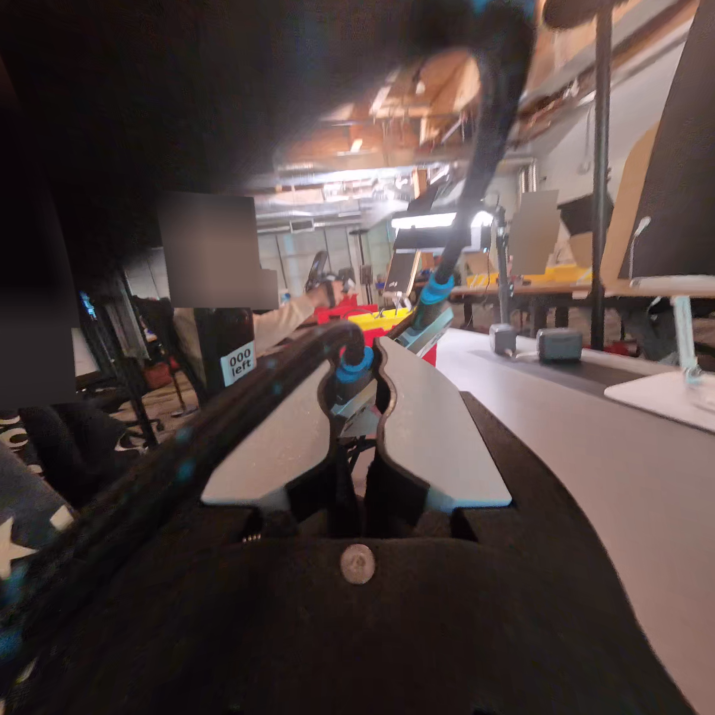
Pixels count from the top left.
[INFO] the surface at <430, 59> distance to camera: 3691 millimeters
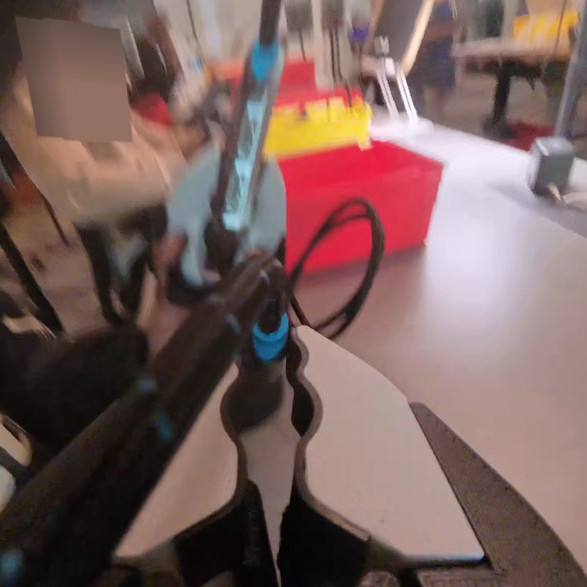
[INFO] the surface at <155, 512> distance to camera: 64 millimeters
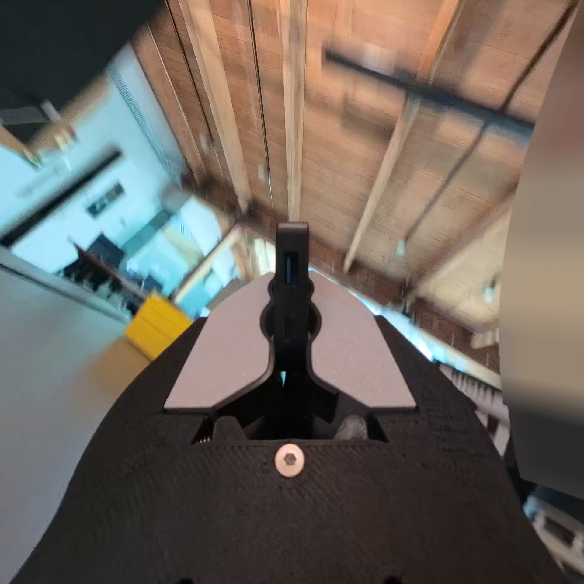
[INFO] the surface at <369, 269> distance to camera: 4808 millimeters
